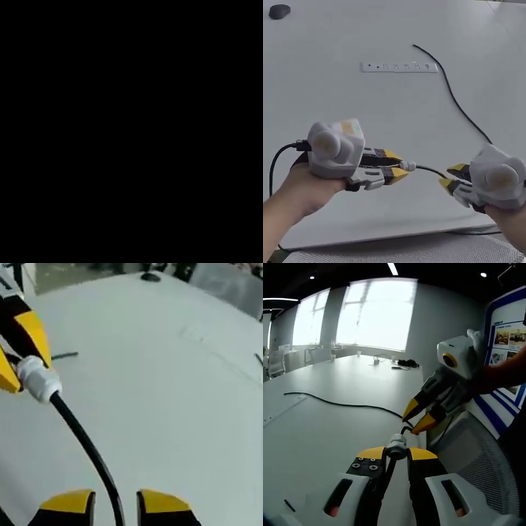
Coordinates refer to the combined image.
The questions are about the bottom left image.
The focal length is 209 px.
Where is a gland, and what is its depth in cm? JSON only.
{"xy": [42, 385], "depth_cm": 11.1}
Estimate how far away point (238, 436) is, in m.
0.331
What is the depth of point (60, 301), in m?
0.603
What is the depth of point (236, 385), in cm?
43.3
